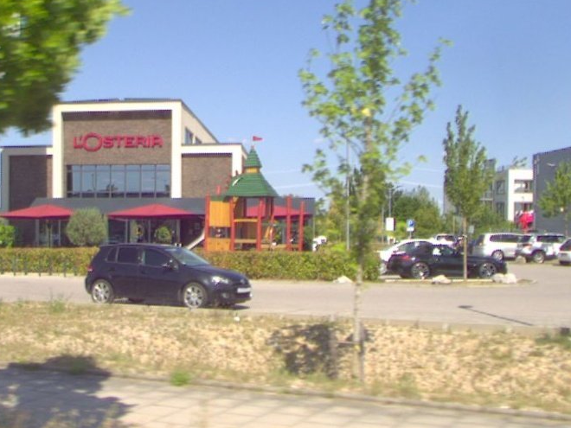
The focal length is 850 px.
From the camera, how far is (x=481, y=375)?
14153 millimetres

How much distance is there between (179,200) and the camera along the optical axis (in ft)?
153

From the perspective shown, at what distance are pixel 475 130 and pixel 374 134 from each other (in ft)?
64.1

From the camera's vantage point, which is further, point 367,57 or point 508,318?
point 508,318

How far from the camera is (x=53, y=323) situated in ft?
49.4

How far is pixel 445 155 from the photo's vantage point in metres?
30.8

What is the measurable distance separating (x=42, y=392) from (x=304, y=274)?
23946mm

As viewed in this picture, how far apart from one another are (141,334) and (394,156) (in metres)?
6.06

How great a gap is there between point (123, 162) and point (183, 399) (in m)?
44.7

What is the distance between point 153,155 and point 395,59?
4038cm

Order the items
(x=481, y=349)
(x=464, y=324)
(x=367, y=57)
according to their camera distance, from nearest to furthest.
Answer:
(x=367, y=57)
(x=481, y=349)
(x=464, y=324)

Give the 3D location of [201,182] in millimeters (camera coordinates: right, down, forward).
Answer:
(-5155, -1845, 51012)

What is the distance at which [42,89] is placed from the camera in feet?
12.8

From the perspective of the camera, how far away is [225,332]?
1573cm

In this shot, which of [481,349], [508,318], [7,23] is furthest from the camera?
[508,318]

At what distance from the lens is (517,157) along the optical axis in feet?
101

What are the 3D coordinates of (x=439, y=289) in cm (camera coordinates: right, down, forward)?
(479, 235, 2833)

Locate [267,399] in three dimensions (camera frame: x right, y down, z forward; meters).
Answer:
(-0.17, 1.59, 7.62)

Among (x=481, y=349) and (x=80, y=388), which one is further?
(x=481, y=349)

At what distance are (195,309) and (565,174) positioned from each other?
3496 cm

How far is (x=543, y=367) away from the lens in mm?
14165

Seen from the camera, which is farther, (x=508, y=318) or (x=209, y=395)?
(x=508, y=318)

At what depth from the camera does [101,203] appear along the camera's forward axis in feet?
153
